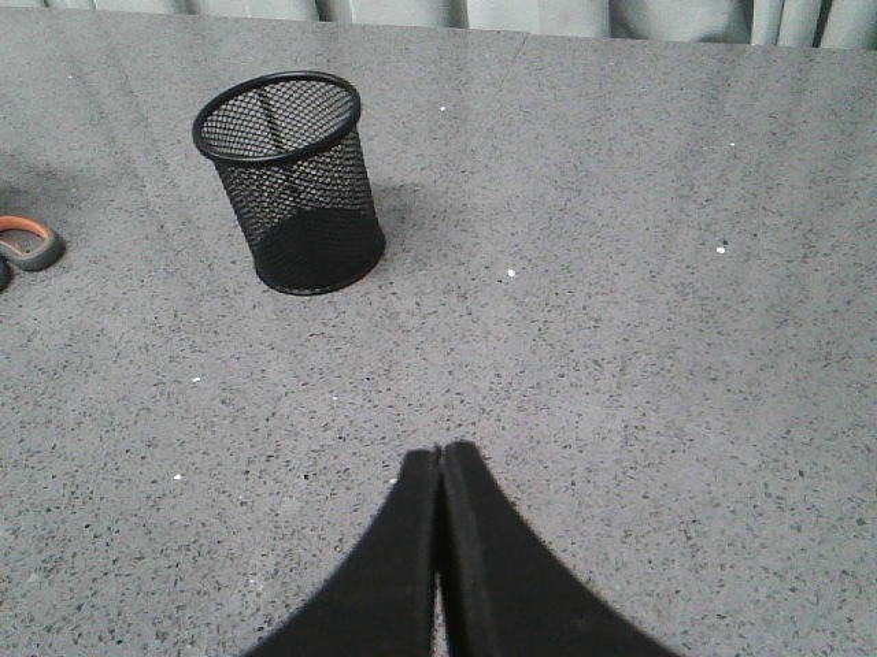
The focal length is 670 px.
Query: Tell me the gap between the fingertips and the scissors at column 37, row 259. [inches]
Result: approx. 16 in
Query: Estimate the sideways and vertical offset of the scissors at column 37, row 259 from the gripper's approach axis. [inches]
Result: left 10 in, down 2 in
